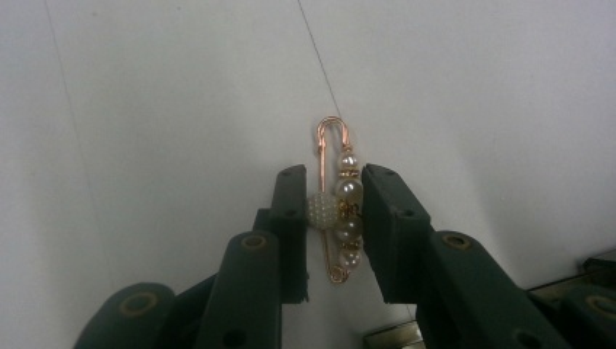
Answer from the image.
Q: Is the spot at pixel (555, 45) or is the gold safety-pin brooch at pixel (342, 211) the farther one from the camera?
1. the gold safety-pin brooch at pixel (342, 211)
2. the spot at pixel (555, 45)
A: 2
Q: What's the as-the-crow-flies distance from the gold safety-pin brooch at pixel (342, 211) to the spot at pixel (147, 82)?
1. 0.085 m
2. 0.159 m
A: 1
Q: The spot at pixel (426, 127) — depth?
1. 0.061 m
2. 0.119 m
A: 2
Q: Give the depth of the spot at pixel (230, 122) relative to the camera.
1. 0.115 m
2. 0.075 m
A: 1
